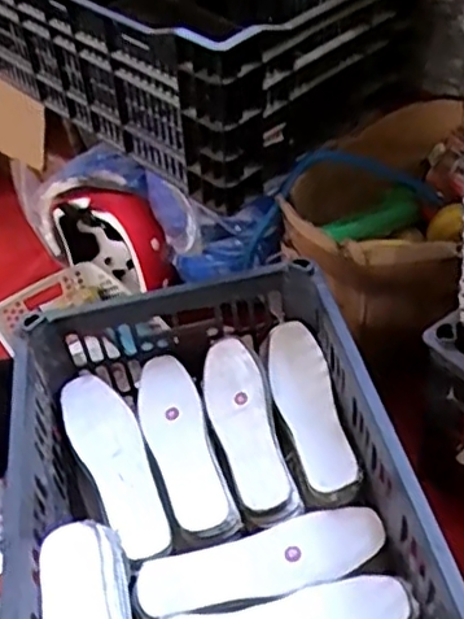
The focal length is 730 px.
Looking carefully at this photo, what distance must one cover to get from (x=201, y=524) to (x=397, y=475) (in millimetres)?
205

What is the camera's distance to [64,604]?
0.63 m

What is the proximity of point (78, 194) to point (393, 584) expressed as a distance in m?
0.76

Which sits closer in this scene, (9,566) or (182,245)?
(9,566)

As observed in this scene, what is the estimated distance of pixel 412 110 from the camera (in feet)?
3.53

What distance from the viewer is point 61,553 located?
0.67 meters

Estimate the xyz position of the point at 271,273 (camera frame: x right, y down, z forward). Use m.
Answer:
(0.046, -0.042, 0.849)

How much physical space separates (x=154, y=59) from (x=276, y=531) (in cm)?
55.0

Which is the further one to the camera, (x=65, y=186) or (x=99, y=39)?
(x=65, y=186)

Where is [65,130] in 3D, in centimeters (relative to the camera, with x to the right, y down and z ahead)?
(-27.5, -29.6, 121.1)

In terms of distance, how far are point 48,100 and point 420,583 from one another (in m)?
0.84

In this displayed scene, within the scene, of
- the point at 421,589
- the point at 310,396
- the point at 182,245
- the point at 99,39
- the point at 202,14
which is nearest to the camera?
the point at 421,589

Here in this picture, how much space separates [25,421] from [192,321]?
0.23 meters

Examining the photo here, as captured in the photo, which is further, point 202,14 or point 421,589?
point 202,14

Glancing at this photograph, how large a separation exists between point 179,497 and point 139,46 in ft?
1.71

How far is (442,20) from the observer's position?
1053 mm

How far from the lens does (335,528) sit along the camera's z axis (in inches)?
28.22

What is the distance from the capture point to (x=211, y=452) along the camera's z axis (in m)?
0.80

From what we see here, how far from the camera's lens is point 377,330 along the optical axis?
0.91 metres

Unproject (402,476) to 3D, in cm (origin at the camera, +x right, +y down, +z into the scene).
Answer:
(15.0, 14.7, 64.4)

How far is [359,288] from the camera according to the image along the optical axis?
88.4 centimetres

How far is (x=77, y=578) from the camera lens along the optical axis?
646 mm

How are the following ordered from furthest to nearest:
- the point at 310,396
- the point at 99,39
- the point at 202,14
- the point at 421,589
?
the point at 202,14
the point at 99,39
the point at 310,396
the point at 421,589
